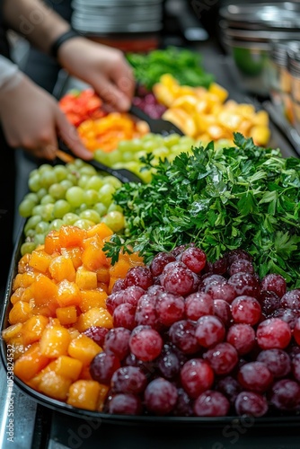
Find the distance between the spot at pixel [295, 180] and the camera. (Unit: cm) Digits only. 85.3
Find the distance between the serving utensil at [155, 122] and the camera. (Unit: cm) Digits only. 122.2
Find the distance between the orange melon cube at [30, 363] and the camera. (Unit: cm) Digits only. 75.8
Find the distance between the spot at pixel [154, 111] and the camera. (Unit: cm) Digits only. 133.5
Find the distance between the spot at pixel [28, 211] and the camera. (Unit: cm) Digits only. 99.8
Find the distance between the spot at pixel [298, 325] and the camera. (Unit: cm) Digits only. 74.7
